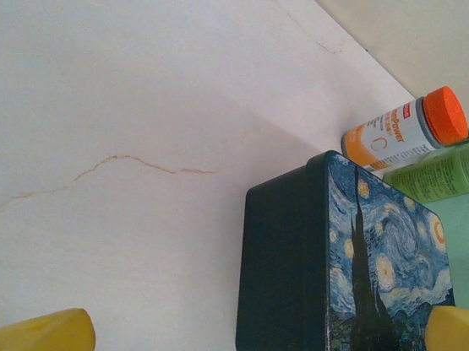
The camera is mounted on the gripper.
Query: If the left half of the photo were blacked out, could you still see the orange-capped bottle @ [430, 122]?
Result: yes
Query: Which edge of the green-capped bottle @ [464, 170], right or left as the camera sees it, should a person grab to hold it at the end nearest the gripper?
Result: left
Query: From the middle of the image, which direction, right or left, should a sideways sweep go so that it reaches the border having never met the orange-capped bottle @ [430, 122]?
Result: left
